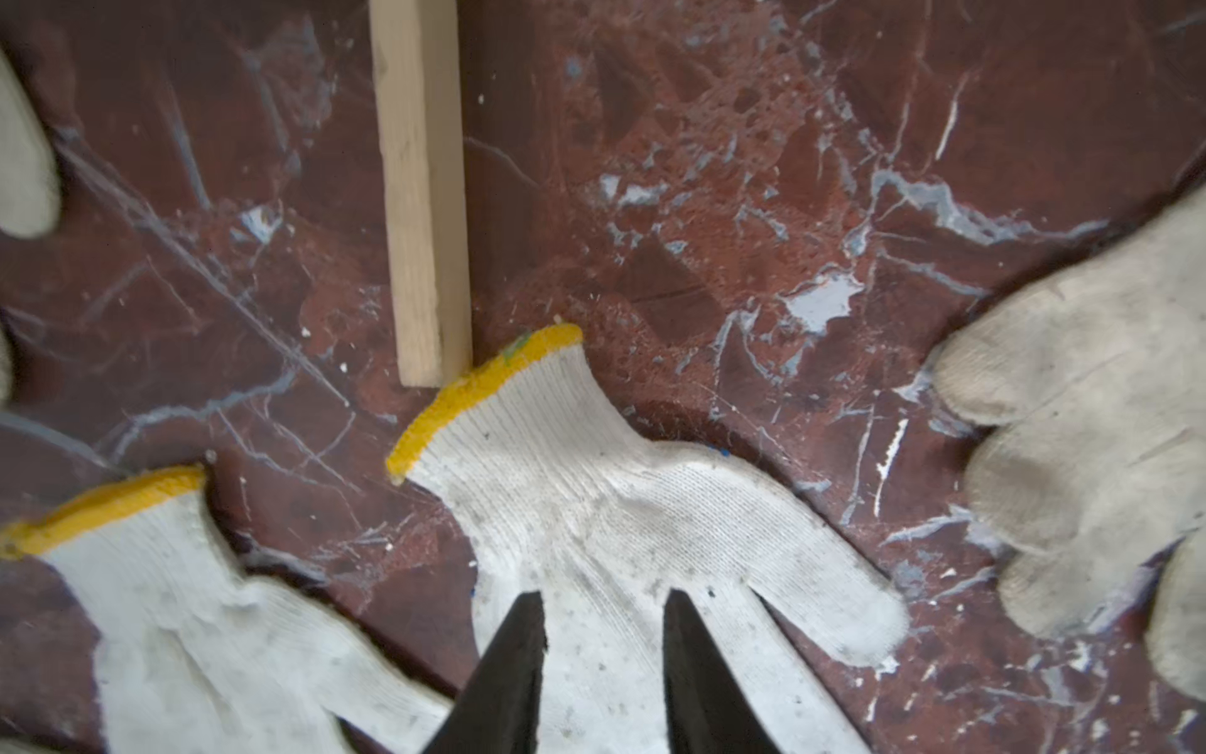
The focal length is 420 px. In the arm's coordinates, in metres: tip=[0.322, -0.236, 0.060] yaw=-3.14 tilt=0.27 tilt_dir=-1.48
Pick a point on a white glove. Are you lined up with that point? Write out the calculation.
White glove: at (1078, 365)
Spot straight below the gripper: (604, 520)
Error right in the picture ~ 0.134 m
Error up in the picture ~ 0.047 m
Picture right, in the arm's axes = (cos(yaw), sin(yaw)) = (cos(-3.14), sin(-3.14)) = (-1.000, -0.002)
Picture up, in the arm's axes = (-sin(yaw), cos(yaw)) = (0.002, -1.000)
Move = error right * picture right + error up * picture up = 0.134 * (-1.000, -0.002) + 0.047 * (0.002, -1.000) = (-0.134, -0.047) m
New position = tip + move = (0.322, -0.236) + (-0.134, -0.047) = (0.188, -0.283) m
Length of the move = sqrt((-0.134)**2 + (-0.047)**2) = 0.142 m
Lined up (within 0.02 m)? 0.142 >= 0.02, so no
